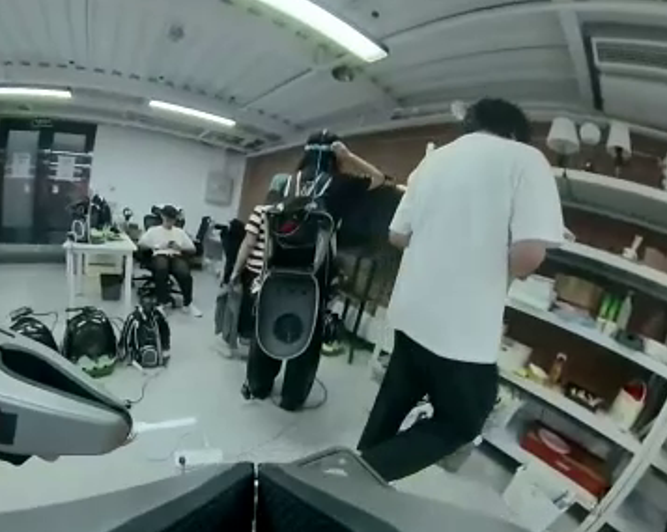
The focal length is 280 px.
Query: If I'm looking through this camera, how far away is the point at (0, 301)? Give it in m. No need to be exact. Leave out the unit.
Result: 1.6
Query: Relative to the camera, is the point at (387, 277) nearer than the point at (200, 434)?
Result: no
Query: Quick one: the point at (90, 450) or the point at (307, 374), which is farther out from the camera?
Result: point at (307, 374)
